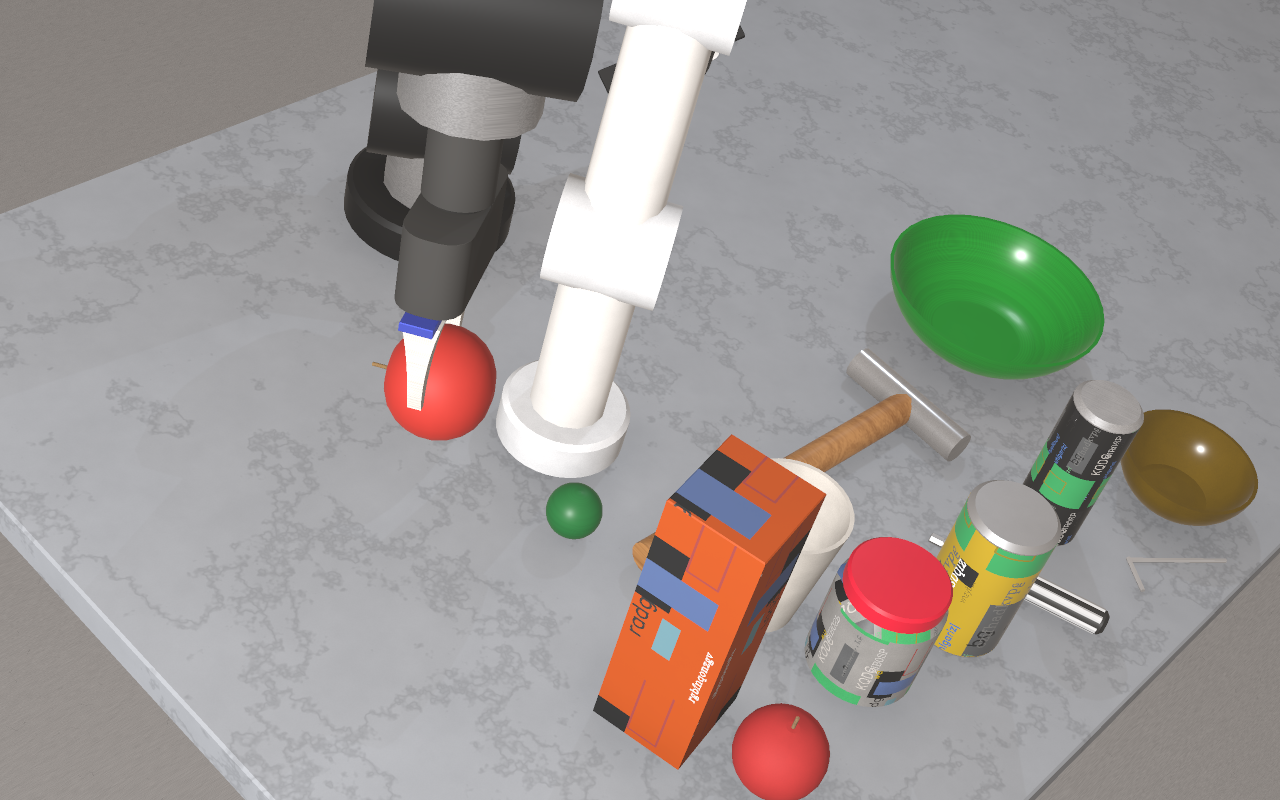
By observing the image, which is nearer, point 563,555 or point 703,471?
point 703,471

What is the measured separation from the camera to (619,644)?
1.110 meters

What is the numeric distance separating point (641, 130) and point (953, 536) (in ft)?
1.141

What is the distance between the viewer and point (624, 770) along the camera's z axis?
44.69 inches

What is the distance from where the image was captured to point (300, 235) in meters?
1.419

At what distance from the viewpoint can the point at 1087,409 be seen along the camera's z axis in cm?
127.4

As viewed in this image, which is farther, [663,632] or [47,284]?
[47,284]

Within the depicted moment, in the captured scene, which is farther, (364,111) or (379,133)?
(364,111)

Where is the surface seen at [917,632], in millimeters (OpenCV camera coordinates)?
(179, 150, 1157)

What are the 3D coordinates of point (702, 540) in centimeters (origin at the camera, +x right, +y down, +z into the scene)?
(3.5, 8.0, 101.8)

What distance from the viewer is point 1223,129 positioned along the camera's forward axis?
1844 millimetres

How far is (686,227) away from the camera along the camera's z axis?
1.535 meters

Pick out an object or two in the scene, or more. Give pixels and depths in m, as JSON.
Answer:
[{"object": "jar", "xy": [879, 621], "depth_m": 1.152}, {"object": "bowl", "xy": [994, 297], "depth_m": 1.550}]

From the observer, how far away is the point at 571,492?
123.8 centimetres

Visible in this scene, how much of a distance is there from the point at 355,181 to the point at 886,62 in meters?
0.619

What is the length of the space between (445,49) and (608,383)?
1.334 ft

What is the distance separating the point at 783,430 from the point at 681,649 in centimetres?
34.2

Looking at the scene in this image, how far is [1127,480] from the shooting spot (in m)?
1.399
